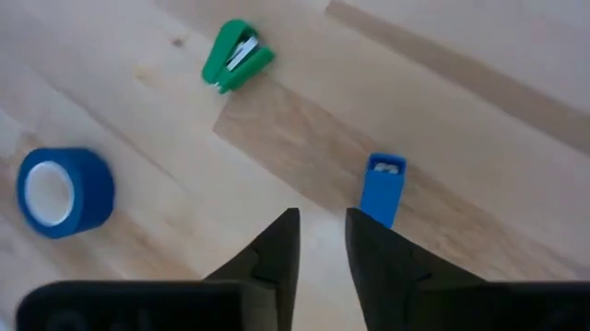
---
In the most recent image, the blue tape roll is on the left.
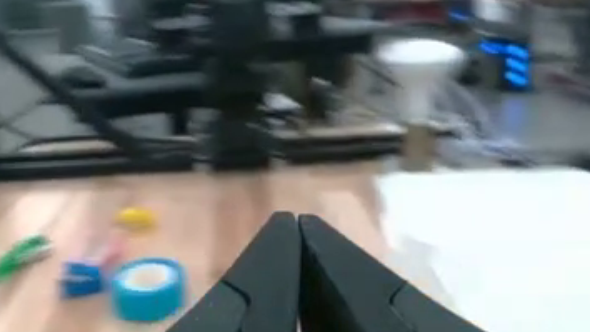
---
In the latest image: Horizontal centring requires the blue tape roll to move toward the right.
